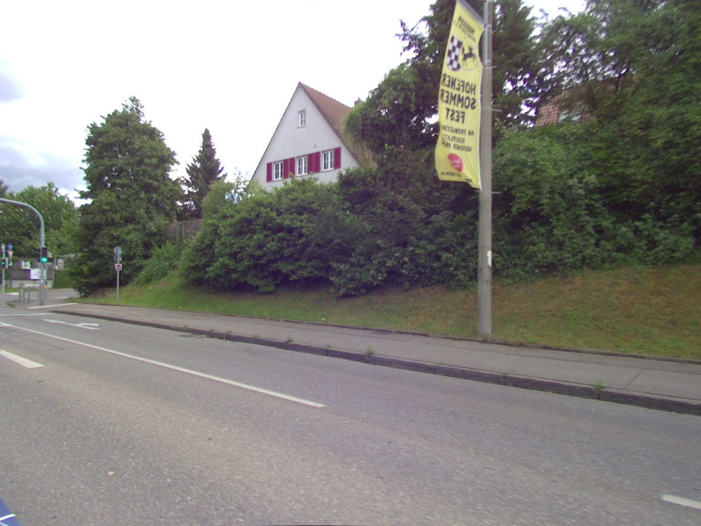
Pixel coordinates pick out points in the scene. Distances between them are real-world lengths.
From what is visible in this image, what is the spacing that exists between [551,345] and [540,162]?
4.40 meters

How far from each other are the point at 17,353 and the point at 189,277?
11.8 metres

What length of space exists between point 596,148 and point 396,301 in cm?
633

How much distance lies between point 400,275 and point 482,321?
4.25 meters

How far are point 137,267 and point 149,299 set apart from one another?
14.2 feet

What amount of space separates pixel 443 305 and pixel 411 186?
12.8ft

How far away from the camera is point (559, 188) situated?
35.2 feet

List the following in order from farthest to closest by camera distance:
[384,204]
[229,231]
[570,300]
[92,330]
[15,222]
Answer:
[15,222] → [229,231] → [384,204] → [92,330] → [570,300]

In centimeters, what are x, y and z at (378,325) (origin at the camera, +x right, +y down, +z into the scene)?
(71, 156, 1146)

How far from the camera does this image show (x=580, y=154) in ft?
38.0

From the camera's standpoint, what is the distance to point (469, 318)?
35.3 ft

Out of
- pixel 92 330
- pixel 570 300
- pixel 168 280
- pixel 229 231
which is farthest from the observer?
pixel 168 280

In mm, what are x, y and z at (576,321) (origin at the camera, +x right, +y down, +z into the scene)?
(4628, 1158, 9390)

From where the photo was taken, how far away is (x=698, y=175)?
10847mm

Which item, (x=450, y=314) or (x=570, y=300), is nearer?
(x=570, y=300)

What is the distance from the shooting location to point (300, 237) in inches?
601

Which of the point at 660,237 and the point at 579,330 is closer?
the point at 579,330

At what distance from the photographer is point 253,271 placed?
16387mm

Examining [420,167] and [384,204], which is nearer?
[420,167]

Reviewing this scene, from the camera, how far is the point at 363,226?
43.2ft

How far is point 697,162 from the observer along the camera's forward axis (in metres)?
10.7

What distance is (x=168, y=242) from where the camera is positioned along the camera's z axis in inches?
1013

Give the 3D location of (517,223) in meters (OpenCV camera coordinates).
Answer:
(4.67, -1.09, 12.72)
